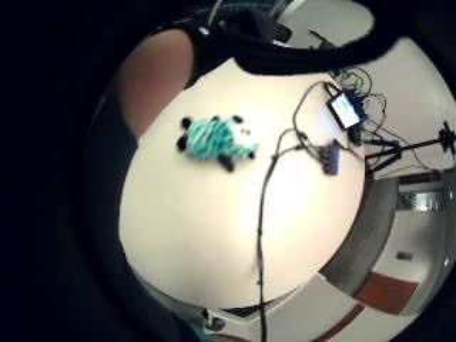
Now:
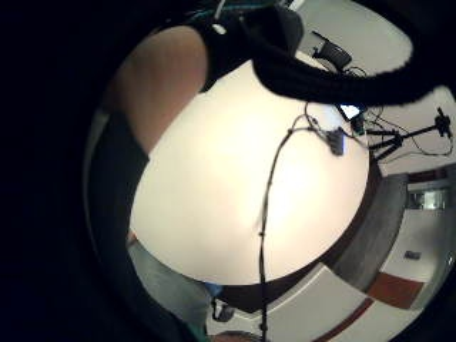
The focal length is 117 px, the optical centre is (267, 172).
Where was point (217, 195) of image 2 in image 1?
[187, 230]
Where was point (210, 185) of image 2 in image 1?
[179, 219]
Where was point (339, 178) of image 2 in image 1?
[331, 201]
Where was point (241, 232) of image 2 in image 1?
[217, 266]
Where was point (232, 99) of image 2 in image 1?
[204, 109]
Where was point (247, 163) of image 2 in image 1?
[218, 193]
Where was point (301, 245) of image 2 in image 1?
[284, 275]
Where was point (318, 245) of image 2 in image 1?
[304, 272]
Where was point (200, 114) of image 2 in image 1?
[166, 132]
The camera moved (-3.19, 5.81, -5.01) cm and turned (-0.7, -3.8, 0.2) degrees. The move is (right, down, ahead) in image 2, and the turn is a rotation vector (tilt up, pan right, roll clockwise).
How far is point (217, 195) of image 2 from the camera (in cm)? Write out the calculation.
In image 1: (187, 230)
Lens distortion: too large to triangulate
Depth ≈ 23.0 cm
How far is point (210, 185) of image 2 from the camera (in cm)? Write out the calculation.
In image 1: (179, 219)
Lens distortion: too large to triangulate
Depth ≈ 22.8 cm
